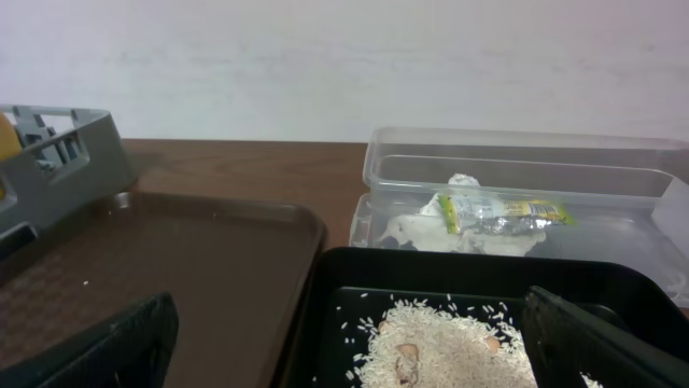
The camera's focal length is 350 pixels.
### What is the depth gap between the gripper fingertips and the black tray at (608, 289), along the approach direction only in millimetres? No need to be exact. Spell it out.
One hundred sixty millimetres.

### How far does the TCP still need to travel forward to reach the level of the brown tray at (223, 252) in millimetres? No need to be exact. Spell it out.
Two hundred thirty-five millimetres.

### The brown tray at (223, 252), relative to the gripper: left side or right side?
Left.

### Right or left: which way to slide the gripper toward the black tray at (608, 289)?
Right.

